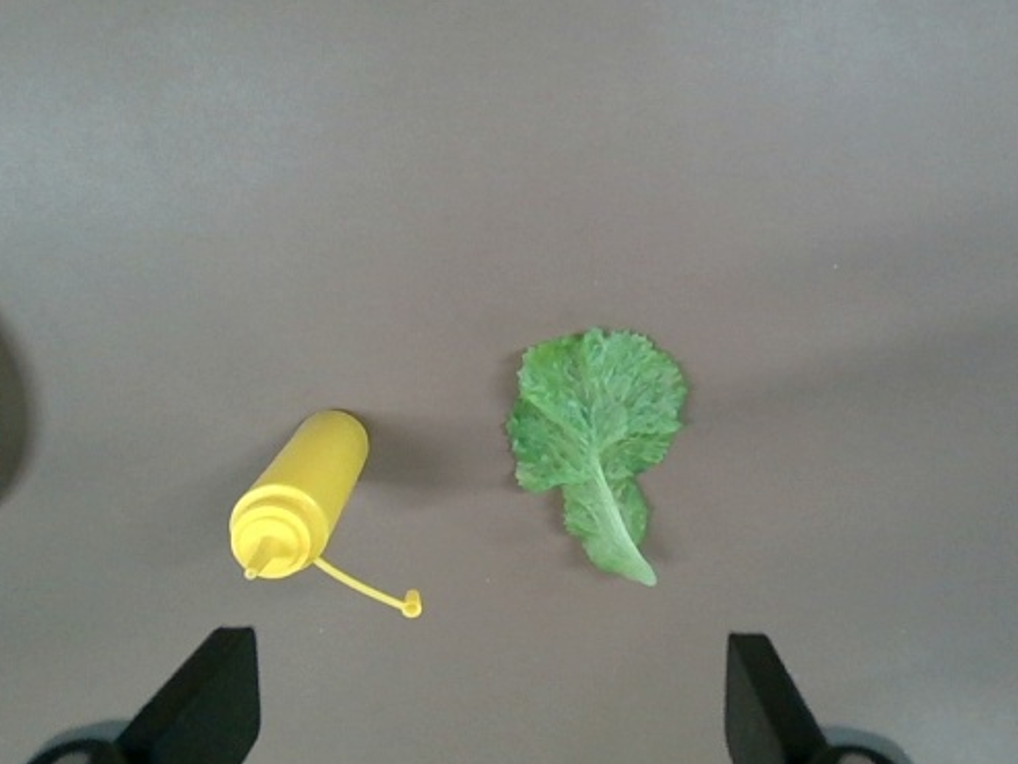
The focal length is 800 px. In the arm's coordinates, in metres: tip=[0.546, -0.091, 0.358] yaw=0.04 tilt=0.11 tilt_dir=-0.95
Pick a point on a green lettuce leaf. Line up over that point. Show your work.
Green lettuce leaf: at (595, 418)
Spot straight below the gripper: (496, 339)
Offset right in the image ≈ 0.061 m
Offset up in the image ≈ -0.049 m
Image right, in the arm's axes = (cos(yaw), sin(yaw)) = (cos(0.04), sin(0.04)) = (0.999, 0.040)
Image up, in the arm's axes = (-sin(yaw), cos(yaw)) = (-0.040, 0.999)
Move = offset right · image right + offset up · image up = 0.061 · (0.999, 0.040) + (-0.049) · (-0.040, 0.999) = (0.063, -0.047) m
Goal = tip + move = (0.546, -0.091) + (0.063, -0.047) = (0.609, -0.138) m
Length of the move = √(0.063² + (-0.047)²) = 0.079 m
Lined up already (within 0.02 m)? 0.079 ≥ 0.02, so no
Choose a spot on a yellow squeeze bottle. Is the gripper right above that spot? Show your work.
Yellow squeeze bottle: at (283, 521)
Spot straight below the gripper: (496, 339)
Offset right in the image ≈ -0.102 m
Offset up in the image ≈ -0.058 m
Image right, in the arm's axes = (cos(yaw), sin(yaw)) = (cos(0.04), sin(0.04)) = (0.999, 0.040)
Image up, in the arm's axes = (-sin(yaw), cos(yaw)) = (-0.040, 0.999)
Move = offset right · image right + offset up · image up = -0.102 · (0.999, 0.040) + (-0.058) · (-0.040, 0.999) = (-0.100, -0.062) m
Goal = tip + move = (0.546, -0.091) + (-0.100, -0.062) = (0.446, -0.153) m
Length of the move = √((-0.100)² + (-0.062)²) = 0.118 m
Lined up (within 0.02 m)? 0.118 ≥ 0.02, so no
